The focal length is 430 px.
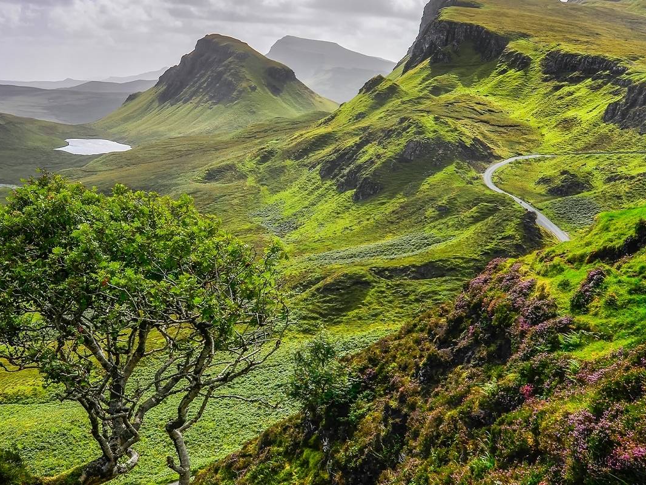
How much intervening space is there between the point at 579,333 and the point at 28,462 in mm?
46464

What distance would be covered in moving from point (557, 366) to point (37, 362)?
2170 cm

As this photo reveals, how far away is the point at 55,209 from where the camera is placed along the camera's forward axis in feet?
62.8

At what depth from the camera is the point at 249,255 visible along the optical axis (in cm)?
2201

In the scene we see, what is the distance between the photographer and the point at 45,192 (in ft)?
66.9

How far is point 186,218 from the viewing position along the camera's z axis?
24.4 m

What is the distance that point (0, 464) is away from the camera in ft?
60.2

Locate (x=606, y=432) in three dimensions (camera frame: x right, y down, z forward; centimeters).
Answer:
(745, 506, 1235)

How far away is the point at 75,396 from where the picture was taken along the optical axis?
60.6 feet

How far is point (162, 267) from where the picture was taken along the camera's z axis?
19.4 meters

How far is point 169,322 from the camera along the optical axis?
61.6 feet

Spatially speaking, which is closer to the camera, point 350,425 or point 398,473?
point 398,473

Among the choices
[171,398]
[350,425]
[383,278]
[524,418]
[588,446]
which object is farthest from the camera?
[383,278]

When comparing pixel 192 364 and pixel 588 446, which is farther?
pixel 192 364

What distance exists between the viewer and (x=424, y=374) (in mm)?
24375

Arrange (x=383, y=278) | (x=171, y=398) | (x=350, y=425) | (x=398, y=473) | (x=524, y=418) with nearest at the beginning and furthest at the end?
1. (x=524, y=418)
2. (x=398, y=473)
3. (x=350, y=425)
4. (x=171, y=398)
5. (x=383, y=278)

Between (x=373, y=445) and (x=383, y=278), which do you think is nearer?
(x=373, y=445)

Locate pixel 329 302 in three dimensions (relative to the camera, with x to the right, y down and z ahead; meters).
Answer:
(0.75, 9.21, 66.64)

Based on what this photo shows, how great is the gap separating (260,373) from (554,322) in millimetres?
37646

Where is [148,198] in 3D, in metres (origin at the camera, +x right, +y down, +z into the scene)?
(-10.79, -2.70, 25.39)

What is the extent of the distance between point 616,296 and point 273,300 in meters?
14.6

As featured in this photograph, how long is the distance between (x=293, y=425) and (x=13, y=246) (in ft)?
65.6

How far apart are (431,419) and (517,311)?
22.7ft
